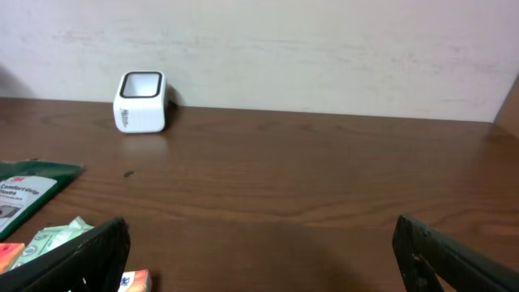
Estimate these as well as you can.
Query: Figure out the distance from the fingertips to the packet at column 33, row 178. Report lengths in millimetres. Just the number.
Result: 393
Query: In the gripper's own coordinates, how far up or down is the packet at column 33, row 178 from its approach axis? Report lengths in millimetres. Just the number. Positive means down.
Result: 115
